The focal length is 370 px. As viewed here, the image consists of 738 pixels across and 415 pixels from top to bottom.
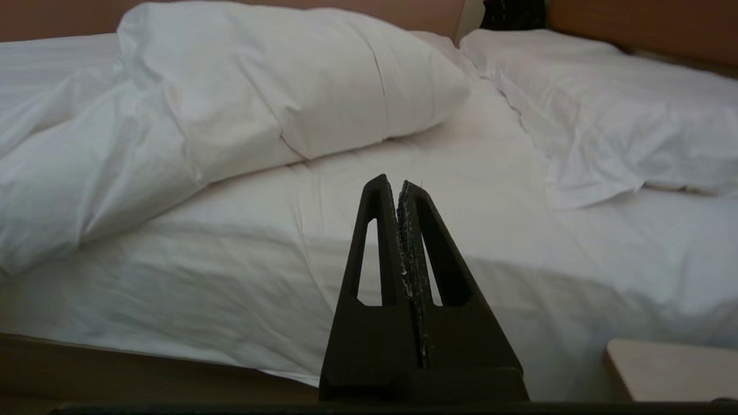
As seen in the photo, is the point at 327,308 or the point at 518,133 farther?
the point at 518,133

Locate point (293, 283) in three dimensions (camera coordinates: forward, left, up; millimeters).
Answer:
(459, 95, -96)

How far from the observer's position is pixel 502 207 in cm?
48.8

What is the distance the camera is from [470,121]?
2.560 feet

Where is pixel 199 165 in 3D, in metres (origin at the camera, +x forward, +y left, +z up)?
(0.448, 0.206, 0.049)

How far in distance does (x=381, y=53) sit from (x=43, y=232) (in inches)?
18.98

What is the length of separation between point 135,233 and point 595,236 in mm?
578

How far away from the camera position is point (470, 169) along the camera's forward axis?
581 millimetres

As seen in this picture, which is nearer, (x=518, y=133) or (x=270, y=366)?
(x=270, y=366)

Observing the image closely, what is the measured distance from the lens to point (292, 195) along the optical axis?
1.614ft

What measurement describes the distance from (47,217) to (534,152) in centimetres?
69.3

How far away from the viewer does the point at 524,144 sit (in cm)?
67.2

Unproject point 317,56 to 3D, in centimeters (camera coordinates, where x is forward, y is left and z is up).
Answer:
(50.9, 7.2, 20.7)

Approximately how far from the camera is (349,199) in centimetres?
49.6

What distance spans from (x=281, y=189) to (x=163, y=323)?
258 mm

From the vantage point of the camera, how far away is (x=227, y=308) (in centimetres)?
49.0

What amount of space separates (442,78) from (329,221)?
0.951 ft

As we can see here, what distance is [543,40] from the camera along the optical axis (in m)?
1.421

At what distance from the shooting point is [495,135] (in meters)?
0.714

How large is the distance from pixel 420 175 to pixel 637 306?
31.4 centimetres
